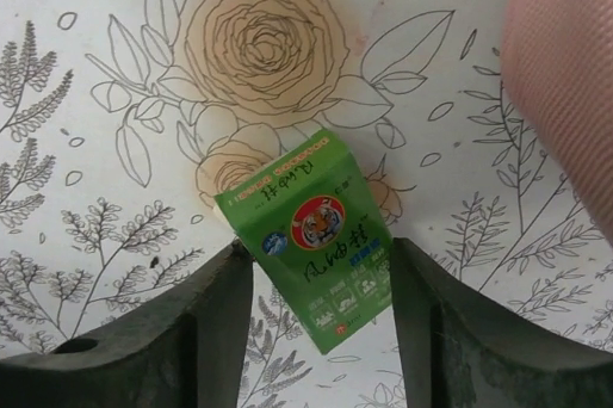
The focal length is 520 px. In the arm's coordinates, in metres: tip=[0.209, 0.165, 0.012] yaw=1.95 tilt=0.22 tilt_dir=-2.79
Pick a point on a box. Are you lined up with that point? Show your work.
Box: at (302, 215)
Spot straight below the gripper: (320, 248)
Error right in the picture ≈ -0.004 m
Error up in the picture ≈ 0.019 m
Picture right, in the arm's axes = (cos(yaw), sin(yaw)) = (cos(1.95), sin(1.95)) = (-0.370, 0.929)
Picture up, in the arm's axes = (-sin(yaw), cos(yaw)) = (-0.929, -0.370)
Move = error right · picture right + error up · picture up = -0.004 · (-0.370, 0.929) + 0.019 · (-0.929, -0.370) = (-0.016, -0.011) m
Goal = tip + move = (0.209, 0.165) + (-0.016, -0.011) = (0.193, 0.154) m
Length of the move = √((-0.016)² + (-0.011)²) = 0.019 m
Lined up (within 0.02 m)? 0.019 < 0.02, so yes
